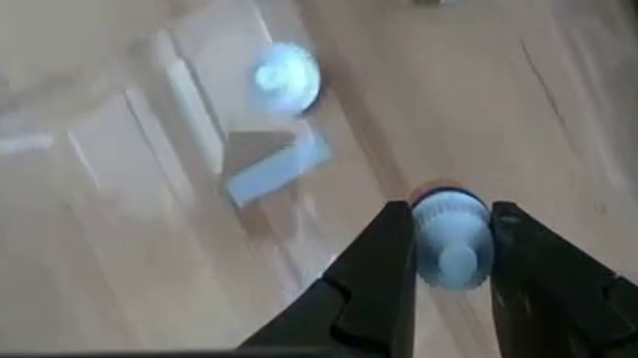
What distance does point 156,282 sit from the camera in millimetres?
194

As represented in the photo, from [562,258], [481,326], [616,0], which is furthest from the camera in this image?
[481,326]

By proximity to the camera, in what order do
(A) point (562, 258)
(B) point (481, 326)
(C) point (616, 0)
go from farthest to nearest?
1. (B) point (481, 326)
2. (C) point (616, 0)
3. (A) point (562, 258)

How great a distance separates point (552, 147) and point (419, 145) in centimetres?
4.1

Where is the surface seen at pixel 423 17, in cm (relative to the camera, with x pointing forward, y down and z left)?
(17.3, -4.9, -3.2)

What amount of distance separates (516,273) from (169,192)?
13.0cm

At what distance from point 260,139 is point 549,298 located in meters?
0.126

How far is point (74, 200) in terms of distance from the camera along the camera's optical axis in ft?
0.631

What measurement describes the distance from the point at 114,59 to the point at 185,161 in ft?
0.122

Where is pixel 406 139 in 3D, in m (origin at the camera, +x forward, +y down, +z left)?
(0.180, -0.012, -0.027)

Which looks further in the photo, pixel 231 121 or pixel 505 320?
pixel 231 121

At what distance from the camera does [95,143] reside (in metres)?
0.189

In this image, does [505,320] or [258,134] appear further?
[258,134]

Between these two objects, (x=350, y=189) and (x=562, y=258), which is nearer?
(x=562, y=258)

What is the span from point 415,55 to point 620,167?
73 millimetres

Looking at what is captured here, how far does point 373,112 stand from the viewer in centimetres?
17.9

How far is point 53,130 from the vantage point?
19.0cm

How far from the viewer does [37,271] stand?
0.197 meters

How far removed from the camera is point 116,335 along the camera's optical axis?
0.648ft

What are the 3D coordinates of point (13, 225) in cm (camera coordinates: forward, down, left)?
(19.5, 1.3, 9.2)

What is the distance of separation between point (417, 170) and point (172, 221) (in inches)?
3.01

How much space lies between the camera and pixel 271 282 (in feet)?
0.625

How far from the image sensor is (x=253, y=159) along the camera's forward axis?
0.607 ft
